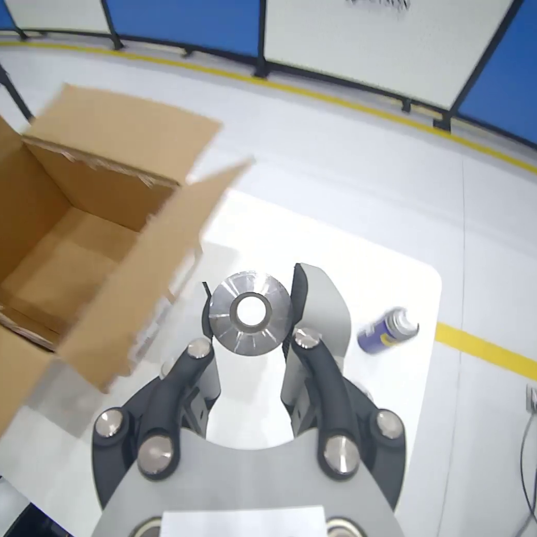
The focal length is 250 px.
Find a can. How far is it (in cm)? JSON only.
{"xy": [395, 327], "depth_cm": 30.2}
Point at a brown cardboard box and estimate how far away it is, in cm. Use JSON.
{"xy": [66, 226], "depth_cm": 47.2}
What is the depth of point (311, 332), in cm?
8.9
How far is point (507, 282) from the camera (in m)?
1.21
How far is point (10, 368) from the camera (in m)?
0.21
